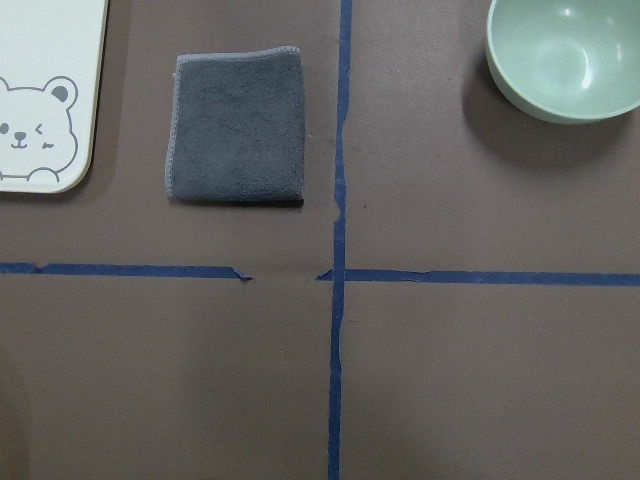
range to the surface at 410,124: 15.5 inches.
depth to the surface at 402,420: 14.6 inches.
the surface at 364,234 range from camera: 15.2 inches.
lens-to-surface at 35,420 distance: 15.6 inches.
